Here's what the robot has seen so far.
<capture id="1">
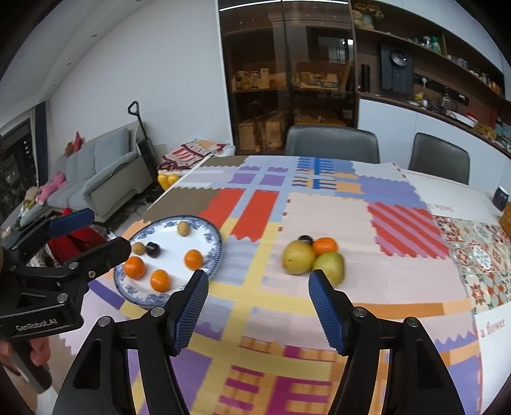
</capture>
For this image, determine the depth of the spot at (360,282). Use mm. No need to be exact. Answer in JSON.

{"answer_mm": 259}

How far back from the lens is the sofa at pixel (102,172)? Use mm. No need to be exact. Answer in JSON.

{"answer_mm": 1349}

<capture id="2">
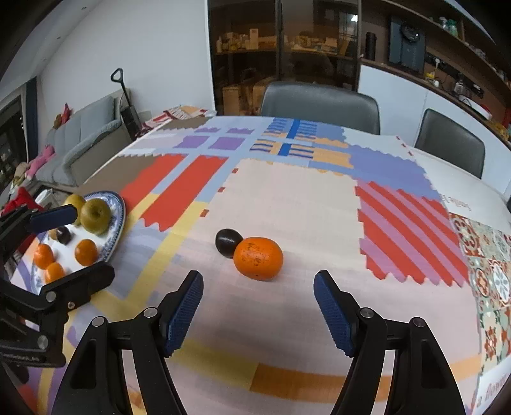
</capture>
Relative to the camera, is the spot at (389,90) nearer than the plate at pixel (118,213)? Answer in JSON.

{"answer": false}

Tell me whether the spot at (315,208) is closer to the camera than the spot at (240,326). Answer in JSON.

{"answer": false}

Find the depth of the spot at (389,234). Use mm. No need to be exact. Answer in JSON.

{"answer_mm": 205}

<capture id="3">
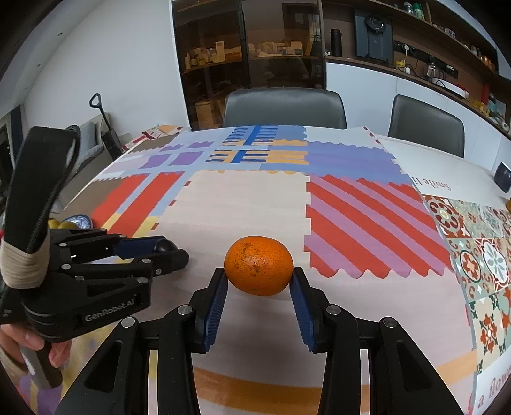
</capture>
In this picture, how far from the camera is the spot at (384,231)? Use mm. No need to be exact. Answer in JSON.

{"answer_mm": 197}

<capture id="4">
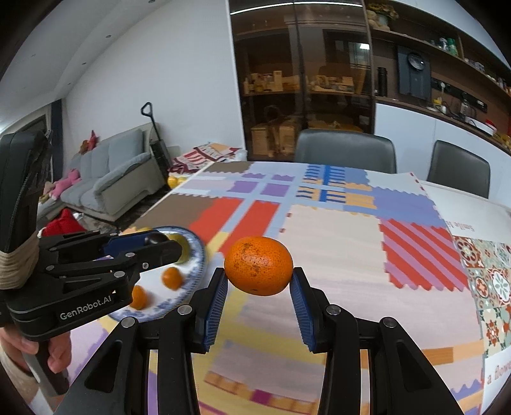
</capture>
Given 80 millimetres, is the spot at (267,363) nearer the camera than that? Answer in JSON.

{"answer": false}

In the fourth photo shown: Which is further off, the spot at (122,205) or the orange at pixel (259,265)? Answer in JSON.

{"answer": "spot at (122,205)"}

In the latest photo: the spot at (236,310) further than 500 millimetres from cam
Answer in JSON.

{"answer": false}

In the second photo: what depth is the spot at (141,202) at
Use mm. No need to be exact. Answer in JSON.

{"answer_mm": 256}

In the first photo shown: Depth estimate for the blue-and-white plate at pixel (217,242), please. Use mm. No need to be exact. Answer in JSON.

{"answer_mm": 336}

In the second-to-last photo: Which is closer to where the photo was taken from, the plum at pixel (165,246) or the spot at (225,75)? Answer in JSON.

{"answer": "plum at pixel (165,246)"}

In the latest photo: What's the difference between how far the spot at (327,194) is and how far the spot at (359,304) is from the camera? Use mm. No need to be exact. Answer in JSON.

{"answer_mm": 229}

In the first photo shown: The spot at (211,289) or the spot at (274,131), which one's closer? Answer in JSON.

{"answer": "spot at (211,289)"}

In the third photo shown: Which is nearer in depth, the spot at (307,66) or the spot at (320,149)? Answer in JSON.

{"answer": "spot at (320,149)"}

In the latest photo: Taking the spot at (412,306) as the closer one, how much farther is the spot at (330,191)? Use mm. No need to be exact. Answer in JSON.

{"answer_mm": 268}

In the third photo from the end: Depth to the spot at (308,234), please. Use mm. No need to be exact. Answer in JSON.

{"answer_mm": 209}

